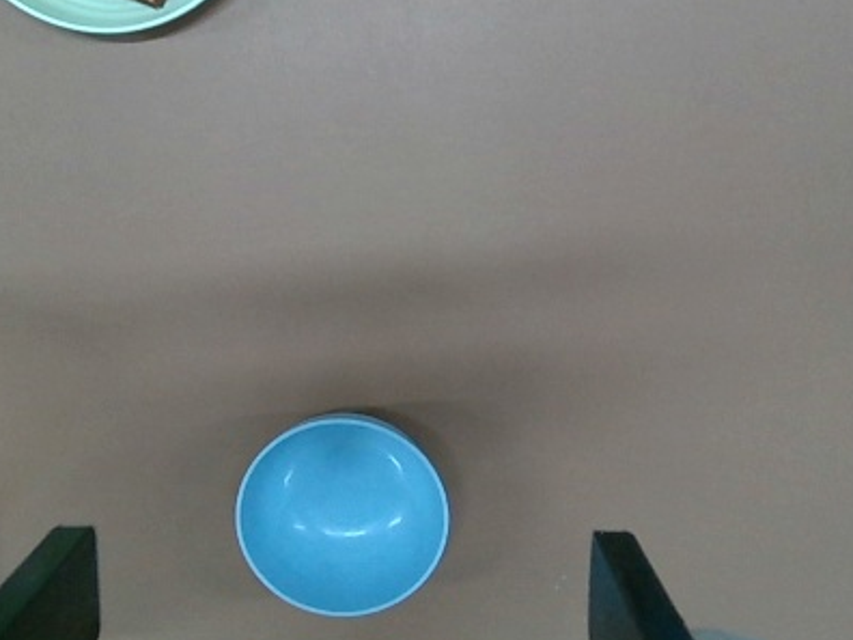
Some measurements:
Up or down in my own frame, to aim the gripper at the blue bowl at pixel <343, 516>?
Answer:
down
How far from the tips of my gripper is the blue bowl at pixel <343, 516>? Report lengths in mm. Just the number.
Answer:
427
